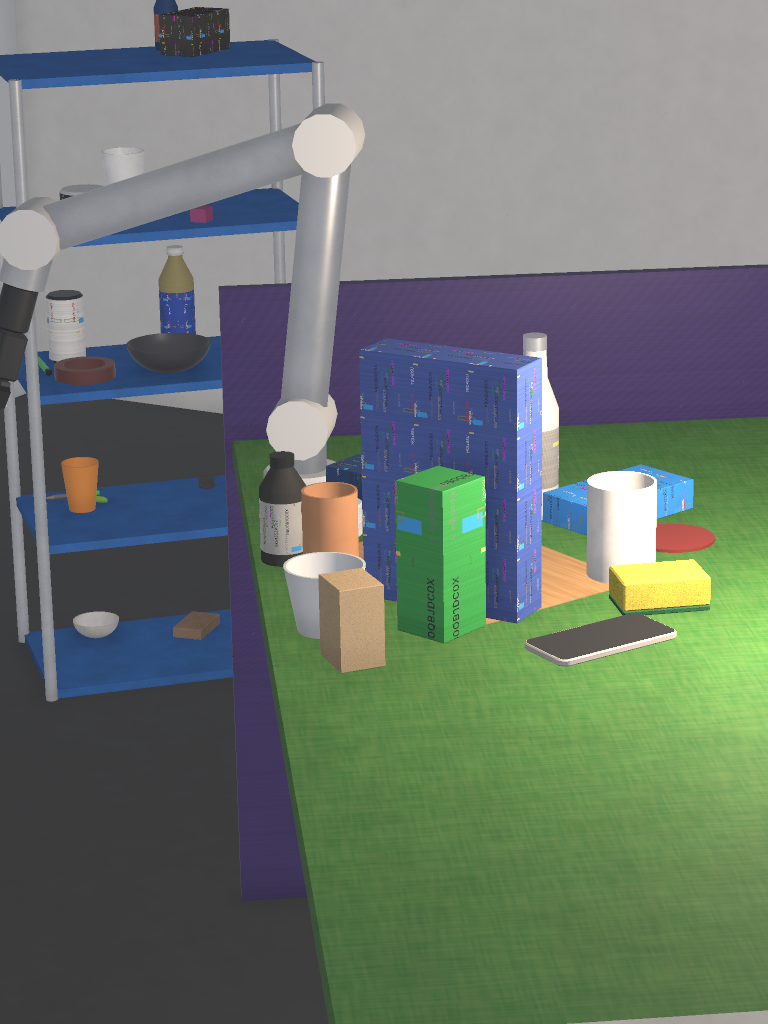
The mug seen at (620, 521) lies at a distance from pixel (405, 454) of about 27 centimeters.
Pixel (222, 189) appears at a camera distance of 329 centimeters.
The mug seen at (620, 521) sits 303 centimeters from the camera.
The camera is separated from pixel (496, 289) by 363 centimeters.
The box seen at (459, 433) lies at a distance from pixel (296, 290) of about 49 centimeters.
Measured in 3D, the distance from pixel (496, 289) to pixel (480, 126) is 230 centimeters.
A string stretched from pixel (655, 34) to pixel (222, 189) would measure 252 centimeters.
